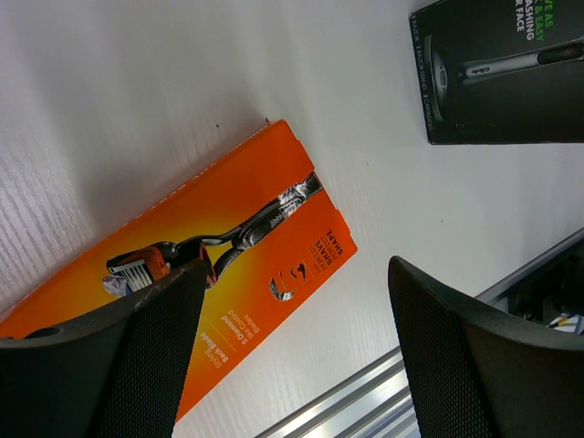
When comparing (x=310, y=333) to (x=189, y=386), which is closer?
(x=189, y=386)

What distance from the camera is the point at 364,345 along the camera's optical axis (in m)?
0.28

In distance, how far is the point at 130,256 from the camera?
6.71 inches

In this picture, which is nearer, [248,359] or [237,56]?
[237,56]

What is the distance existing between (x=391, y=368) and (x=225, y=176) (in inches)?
8.84

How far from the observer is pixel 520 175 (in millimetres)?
350

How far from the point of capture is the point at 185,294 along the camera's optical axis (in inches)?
4.82

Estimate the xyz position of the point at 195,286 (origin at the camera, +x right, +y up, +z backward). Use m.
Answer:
(-0.038, -0.024, -0.133)

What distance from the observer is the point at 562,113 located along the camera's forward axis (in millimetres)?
193

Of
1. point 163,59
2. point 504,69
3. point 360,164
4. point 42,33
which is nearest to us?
point 42,33

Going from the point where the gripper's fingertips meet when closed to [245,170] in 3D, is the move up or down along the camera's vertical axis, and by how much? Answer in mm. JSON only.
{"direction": "up", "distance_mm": 45}

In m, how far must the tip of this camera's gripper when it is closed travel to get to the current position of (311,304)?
0.11

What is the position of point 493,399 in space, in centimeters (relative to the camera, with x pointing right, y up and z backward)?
(3.8, -3.5, -6.8)

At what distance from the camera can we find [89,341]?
0.07 metres

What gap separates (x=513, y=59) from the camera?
20.4 centimetres

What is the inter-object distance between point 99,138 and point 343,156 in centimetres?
14.8

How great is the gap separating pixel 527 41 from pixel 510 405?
0.20 m

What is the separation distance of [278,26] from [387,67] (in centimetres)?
8.6

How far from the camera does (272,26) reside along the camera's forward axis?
207mm

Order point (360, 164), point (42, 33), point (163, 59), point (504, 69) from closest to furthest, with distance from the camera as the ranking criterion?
point (42, 33) < point (163, 59) < point (504, 69) < point (360, 164)

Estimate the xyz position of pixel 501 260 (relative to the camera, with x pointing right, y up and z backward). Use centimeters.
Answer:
(20.6, -4.0, -35.8)

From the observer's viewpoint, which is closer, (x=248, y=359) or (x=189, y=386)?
(x=189, y=386)

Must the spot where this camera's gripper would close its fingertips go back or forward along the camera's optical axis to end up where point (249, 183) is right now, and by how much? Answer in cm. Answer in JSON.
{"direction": "forward", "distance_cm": 4.4}

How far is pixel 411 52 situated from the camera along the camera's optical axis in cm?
26.0

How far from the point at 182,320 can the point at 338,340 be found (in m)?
0.18

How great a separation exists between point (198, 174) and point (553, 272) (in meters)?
0.40

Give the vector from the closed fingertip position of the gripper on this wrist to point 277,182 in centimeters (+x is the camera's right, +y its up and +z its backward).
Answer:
(-0.9, 4.0, -5.1)
